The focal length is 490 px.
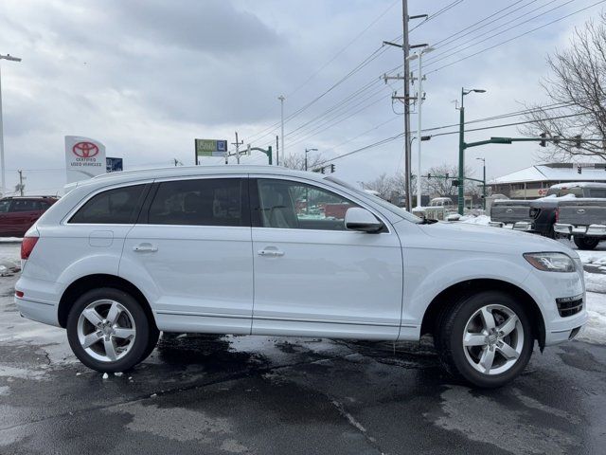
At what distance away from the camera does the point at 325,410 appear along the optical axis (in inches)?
146

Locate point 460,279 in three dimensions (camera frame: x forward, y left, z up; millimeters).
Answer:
(3912, -1267, -415)

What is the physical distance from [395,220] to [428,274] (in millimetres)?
528

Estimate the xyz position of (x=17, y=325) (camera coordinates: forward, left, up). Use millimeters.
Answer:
(6461, 3790, -1301)

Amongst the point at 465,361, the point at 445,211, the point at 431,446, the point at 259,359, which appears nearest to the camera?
the point at 431,446

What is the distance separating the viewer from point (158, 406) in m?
3.83

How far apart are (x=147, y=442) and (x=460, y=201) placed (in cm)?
3374

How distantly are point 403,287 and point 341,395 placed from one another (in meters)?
1.03

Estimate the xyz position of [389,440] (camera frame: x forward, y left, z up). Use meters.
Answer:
(3.26, -0.58, -1.42)

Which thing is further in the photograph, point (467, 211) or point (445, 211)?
point (467, 211)

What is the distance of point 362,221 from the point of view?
3943 millimetres

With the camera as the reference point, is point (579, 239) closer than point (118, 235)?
No

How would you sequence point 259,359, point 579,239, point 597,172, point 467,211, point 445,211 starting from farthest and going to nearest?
1. point 597,172
2. point 467,211
3. point 445,211
4. point 579,239
5. point 259,359

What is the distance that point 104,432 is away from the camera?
11.1 feet

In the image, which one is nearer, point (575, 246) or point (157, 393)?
point (157, 393)

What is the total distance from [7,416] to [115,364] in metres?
0.92

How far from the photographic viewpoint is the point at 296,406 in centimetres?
380

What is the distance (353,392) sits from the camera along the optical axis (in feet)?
13.3

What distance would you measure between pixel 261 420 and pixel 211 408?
0.46 m

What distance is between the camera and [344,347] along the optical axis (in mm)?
5340

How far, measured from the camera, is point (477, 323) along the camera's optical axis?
4066mm

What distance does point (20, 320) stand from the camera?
673 centimetres

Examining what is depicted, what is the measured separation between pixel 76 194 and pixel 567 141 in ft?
71.7
